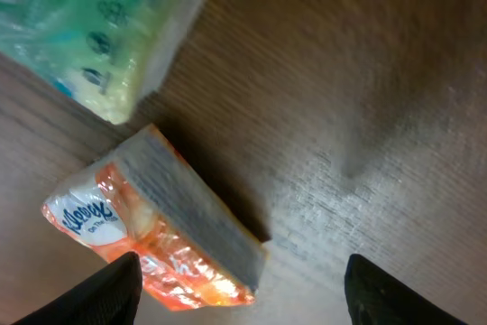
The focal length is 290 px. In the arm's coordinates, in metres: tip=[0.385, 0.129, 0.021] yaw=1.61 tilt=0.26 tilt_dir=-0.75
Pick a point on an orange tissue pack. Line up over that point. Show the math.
Orange tissue pack: at (168, 238)
Going straight down, the gripper lands at: (254, 210)
Error right in the picture ≈ -0.023 m
Error up in the picture ≈ 0.010 m, after correcting for the viewing angle (in raw pixels, the point is below the landing spot)
Picture right, in the arm's axes = (cos(yaw), sin(yaw)) = (cos(1.61), sin(1.61)) = (-0.039, 0.999)
Picture up, in the arm's axes = (-sin(yaw), cos(yaw)) = (-0.999, -0.039)
Move = error right × picture right + error up × picture up = -0.023 × (-0.039, 0.999) + 0.010 × (-0.999, -0.039) = (-0.009, -0.023) m
Goal = tip + move = (0.385, 0.129) + (-0.009, -0.023) = (0.376, 0.106) m
Length of the move = √((-0.009)² + (-0.023)²) = 0.025 m
Lined up to begin with (within 0.02 m)? 0.025 ≥ 0.02, so no
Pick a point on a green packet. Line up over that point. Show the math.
Green packet: at (92, 45)
Going straight down, the gripper lands at: (254, 210)
Error right in the picture ≈ -0.029 m
Error up in the picture ≈ 0.068 m
Picture right, in the arm's axes = (cos(yaw), sin(yaw)) = (cos(1.61), sin(1.61)) = (-0.039, 0.999)
Picture up, in the arm's axes = (-sin(yaw), cos(yaw)) = (-0.999, -0.039)
Move = error right × picture right + error up × picture up = -0.029 × (-0.039, 0.999) + 0.068 × (-0.999, -0.039) = (-0.067, -0.032) m
Goal = tip + move = (0.385, 0.129) + (-0.067, -0.032) = (0.318, 0.097) m
Length of the move = √((-0.067)² + (-0.032)²) = 0.074 m
Lined up to begin with (within 0.02 m)? 0.074 ≥ 0.02, so no
